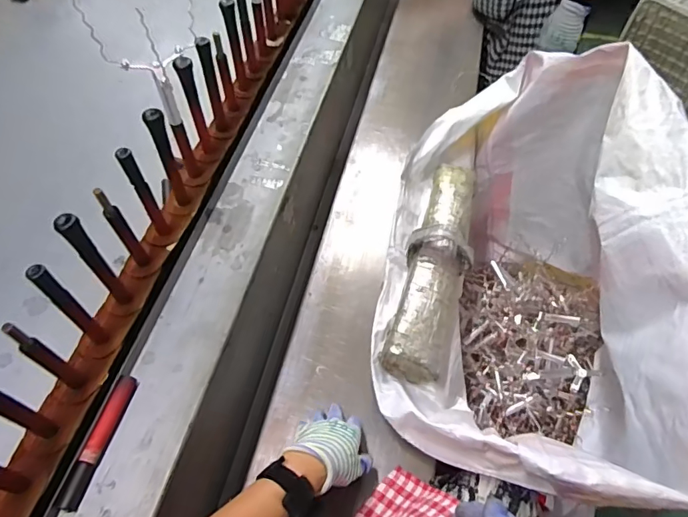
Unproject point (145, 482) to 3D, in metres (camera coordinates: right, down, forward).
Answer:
(-0.195, 0.220, 0.462)

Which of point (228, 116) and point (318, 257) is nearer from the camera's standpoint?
point (228, 116)

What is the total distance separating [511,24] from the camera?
122.1 cm

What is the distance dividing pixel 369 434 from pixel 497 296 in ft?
1.48

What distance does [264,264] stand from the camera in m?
0.63

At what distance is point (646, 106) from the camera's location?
719 mm

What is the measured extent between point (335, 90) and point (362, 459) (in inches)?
25.00

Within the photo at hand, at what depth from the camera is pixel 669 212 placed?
2.144ft

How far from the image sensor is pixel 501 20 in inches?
48.34

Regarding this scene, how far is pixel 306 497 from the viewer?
1.544ft

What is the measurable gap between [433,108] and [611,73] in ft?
1.14

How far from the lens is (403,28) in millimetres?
1295

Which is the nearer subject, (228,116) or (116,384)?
(116,384)

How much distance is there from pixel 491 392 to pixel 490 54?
3.078 feet

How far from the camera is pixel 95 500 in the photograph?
1.493 ft

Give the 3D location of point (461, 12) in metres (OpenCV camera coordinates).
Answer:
(0.343, -0.716, 1.364)

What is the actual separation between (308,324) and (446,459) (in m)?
0.29

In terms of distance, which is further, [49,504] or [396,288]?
[396,288]

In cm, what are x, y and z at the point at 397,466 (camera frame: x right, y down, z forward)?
(7.2, 28.1, 63.0)

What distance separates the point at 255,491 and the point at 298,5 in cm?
86.5

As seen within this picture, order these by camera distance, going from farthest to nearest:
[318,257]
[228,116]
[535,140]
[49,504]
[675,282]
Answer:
[535,140] → [318,257] → [228,116] → [675,282] → [49,504]

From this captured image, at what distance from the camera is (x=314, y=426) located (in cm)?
57.5

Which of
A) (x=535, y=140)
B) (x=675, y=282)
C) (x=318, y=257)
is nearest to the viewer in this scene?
(x=675, y=282)
